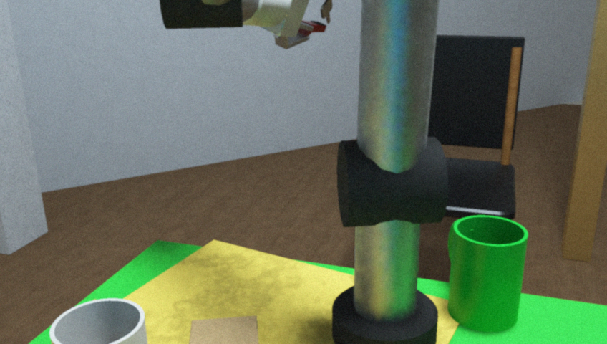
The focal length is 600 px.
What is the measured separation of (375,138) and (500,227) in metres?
0.206

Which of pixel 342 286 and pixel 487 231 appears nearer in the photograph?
pixel 487 231

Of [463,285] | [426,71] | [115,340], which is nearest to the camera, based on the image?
[426,71]

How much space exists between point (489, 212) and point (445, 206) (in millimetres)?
1123

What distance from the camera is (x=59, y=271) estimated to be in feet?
7.284

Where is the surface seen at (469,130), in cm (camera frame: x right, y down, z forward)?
(52.3, -13.1, 188.7)

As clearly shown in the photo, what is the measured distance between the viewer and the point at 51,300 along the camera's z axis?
6.677 feet

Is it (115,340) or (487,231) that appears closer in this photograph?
(115,340)

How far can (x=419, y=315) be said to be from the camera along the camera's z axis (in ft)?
1.760

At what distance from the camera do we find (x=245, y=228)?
255.0cm

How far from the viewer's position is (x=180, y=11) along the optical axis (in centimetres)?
60.0

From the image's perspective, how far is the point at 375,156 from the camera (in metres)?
0.476

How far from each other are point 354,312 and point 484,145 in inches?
57.41

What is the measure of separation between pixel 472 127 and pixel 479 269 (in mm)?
1399

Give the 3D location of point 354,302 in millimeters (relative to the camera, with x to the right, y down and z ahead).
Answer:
(47, 120, 550)

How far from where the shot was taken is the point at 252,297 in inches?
25.02

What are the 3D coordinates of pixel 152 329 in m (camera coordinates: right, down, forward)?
(-0.146, 0.153, 0.583)

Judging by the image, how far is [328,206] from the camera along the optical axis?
2760 millimetres

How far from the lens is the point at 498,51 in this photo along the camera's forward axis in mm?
1784

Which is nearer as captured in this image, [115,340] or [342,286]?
[115,340]

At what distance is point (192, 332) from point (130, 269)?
8.04 inches

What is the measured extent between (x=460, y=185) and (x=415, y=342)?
125.9 centimetres

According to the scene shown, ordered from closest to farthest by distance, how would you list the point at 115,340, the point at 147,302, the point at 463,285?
1. the point at 115,340
2. the point at 463,285
3. the point at 147,302
